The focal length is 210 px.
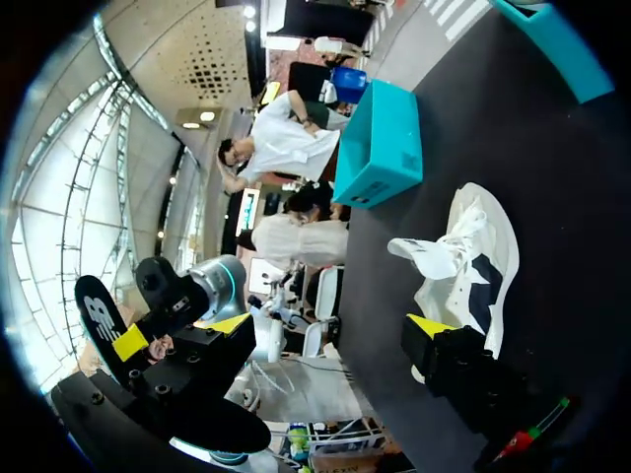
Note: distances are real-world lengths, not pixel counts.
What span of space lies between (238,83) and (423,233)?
7027 mm

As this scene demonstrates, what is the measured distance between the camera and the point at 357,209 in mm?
918

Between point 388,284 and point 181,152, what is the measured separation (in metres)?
7.06

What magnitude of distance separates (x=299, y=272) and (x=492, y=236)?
110.83 inches

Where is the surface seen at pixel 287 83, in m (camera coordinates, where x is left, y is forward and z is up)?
(1.289, 4.908, 4.894)

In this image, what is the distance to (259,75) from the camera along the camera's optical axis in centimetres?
458.1

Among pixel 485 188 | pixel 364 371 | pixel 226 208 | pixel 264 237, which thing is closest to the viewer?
pixel 485 188

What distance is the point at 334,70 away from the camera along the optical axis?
2.33 meters

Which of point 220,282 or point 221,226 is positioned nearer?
point 220,282

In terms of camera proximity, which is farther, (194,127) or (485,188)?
(194,127)

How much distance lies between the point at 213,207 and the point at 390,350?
6.92m

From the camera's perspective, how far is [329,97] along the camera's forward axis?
8.831 feet

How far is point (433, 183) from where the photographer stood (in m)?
0.41

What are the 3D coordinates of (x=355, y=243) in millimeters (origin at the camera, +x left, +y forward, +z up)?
(-112, 892, -6)

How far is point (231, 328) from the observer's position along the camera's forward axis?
8.7cm

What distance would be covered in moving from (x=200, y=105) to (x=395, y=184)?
7518 millimetres

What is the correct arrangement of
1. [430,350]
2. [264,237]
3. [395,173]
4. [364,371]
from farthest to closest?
[264,237] → [364,371] → [395,173] → [430,350]

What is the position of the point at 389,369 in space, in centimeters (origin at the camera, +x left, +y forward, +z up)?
(-15.8, 45.4, -33.0)

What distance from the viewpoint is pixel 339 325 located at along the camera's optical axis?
938 mm

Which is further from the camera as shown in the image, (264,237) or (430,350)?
(264,237)

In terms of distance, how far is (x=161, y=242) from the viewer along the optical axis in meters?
4.51

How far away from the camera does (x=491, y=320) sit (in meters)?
0.19

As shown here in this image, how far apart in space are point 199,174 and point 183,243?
2.29m
